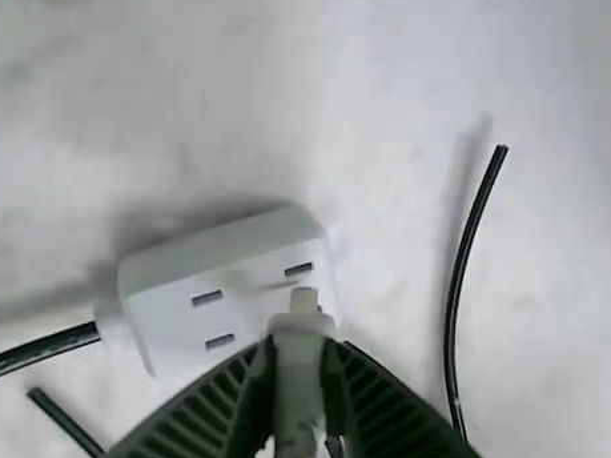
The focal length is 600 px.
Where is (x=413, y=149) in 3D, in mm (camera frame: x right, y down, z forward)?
(31, -23, 175)

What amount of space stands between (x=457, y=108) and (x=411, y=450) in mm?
108

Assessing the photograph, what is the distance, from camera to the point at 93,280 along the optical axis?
0.557 feet

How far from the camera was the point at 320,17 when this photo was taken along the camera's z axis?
0.511ft

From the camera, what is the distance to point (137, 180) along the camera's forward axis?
0.161 metres

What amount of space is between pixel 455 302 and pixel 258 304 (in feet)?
0.230

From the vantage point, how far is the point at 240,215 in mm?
170

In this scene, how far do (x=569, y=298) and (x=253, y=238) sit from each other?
0.117 meters

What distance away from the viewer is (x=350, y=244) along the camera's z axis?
0.598 ft

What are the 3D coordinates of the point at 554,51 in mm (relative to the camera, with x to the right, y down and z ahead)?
(71, -50, 172)

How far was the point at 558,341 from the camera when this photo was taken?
0.706 ft

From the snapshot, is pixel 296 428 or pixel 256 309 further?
pixel 256 309

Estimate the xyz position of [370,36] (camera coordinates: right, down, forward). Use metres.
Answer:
(0.017, -0.051, 0.160)

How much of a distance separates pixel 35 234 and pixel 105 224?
0.060ft

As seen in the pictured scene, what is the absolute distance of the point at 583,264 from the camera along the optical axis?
20.4 centimetres

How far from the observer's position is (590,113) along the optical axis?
0.183 meters

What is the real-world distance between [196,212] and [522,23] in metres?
0.104

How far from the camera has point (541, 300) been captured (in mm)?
206

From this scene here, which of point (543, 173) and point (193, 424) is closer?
point (193, 424)

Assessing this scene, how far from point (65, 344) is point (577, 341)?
172 mm

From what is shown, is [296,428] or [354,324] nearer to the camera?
[296,428]
